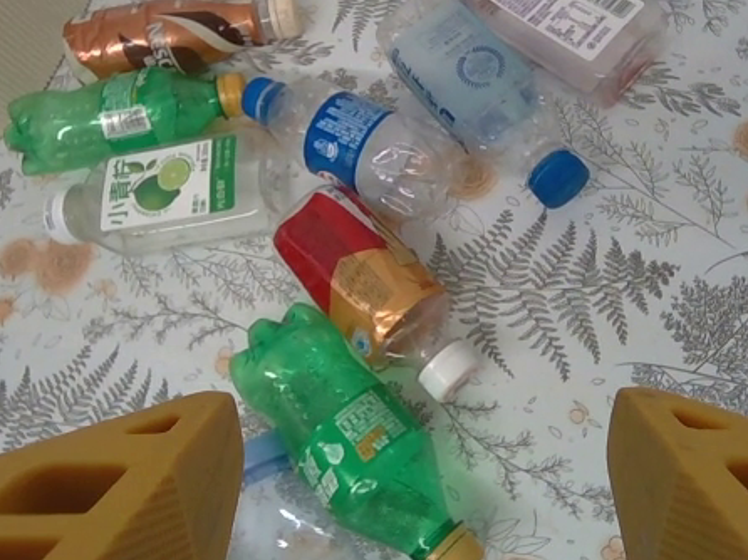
Question: Picture-wise, does getting the brown bottle located at (170,39) to the red-and-gold bottle located at (361,277) require moving it down or up?
Answer: Down.

Question: Determine whether the gripper lies to the right or left of the crushed bottle located at (472,86) in image coordinates.
Answer: Left.

Question: Taking the brown bottle located at (170,39) as the reference point, is the red-and-gold bottle located at (361,277) to the right or to the left in the picture?
Answer: Right.

